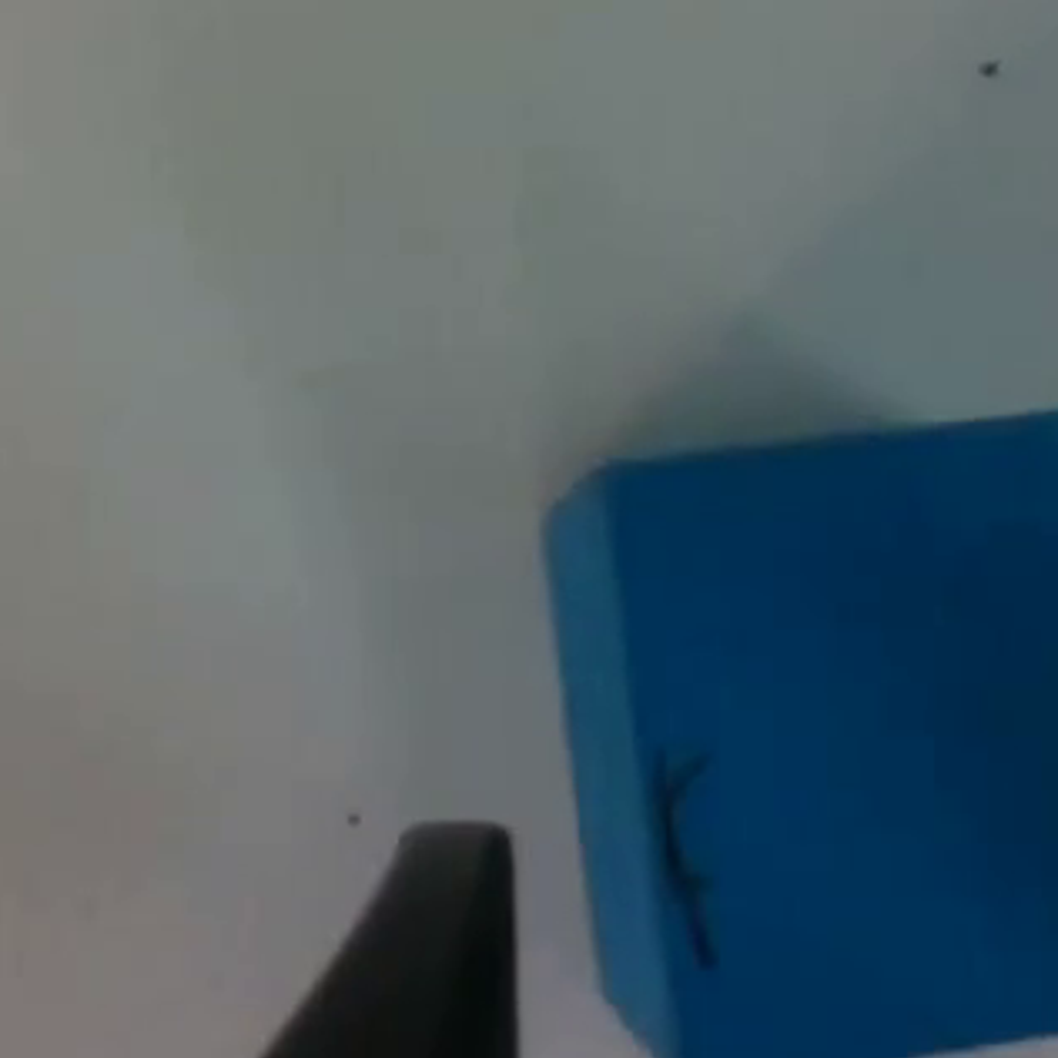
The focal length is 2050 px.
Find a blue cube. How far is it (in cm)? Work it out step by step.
Position in the image: (912, 731)
Edge pixels: (857, 435), (945, 1052)
Span in pixels = sqrt((945 - 857)**2 + (1052 - 435)**2) = 623 px
True span ~ 4.9 cm
Depth = focal length * true span / span in pixels = 2050 * 4.9 / 623 = 16.1 cm
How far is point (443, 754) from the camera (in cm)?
21.1
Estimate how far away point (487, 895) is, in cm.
10.5
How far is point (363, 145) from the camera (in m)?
0.222
